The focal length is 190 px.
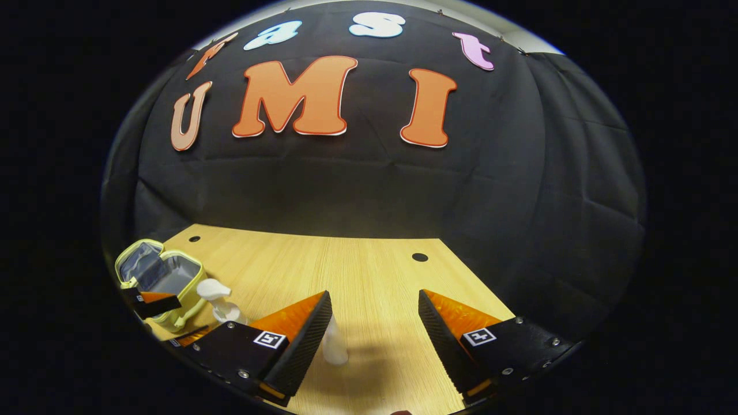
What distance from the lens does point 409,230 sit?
673 millimetres

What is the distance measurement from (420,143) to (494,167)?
1.059 feet

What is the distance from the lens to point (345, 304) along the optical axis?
0.361 m

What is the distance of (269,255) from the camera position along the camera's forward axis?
49.6cm

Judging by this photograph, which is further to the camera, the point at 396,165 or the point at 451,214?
the point at 451,214

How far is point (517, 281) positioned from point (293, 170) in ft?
3.101

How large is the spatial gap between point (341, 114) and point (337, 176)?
0.686 ft

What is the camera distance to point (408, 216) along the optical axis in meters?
0.642

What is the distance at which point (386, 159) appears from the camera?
53.0cm

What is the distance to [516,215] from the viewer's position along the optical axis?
0.524 meters

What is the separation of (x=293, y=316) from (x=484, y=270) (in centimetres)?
79.2

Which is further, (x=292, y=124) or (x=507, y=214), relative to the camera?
(x=507, y=214)

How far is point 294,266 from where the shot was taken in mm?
471

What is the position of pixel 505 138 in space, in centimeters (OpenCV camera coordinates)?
(51.1, -31.8, 49.8)

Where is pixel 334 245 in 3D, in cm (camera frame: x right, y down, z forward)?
(-11.6, 12.3, 60.3)

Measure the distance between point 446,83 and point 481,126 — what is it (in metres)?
0.213

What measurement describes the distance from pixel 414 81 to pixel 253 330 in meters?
0.665

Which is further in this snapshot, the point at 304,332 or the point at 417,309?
the point at 417,309

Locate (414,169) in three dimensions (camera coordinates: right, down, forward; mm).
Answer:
(143, -156, 556)

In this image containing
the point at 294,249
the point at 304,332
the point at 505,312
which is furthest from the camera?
the point at 294,249

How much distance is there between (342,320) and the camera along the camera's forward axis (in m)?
0.313

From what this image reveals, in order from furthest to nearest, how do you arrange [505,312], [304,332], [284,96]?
[284,96] > [505,312] > [304,332]

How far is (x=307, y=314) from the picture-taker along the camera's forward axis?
106 mm
